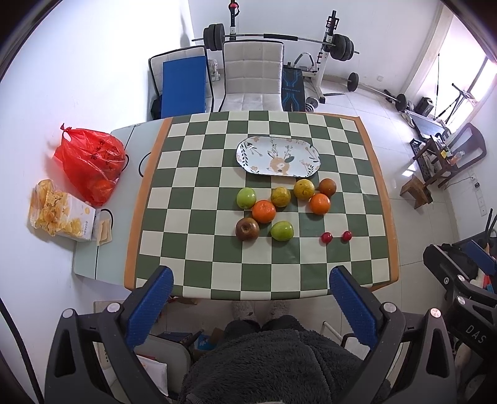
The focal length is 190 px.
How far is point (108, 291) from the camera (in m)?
0.651
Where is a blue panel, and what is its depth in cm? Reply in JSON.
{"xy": [183, 85], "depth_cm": 94.5}
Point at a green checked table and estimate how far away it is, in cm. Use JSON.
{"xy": [198, 217], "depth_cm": 53.7}
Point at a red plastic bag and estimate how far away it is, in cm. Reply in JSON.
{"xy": [90, 162], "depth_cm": 45.0}
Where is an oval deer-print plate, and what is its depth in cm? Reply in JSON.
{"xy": [277, 156], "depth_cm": 60.4}
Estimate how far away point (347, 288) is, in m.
0.089
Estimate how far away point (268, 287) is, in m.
0.468
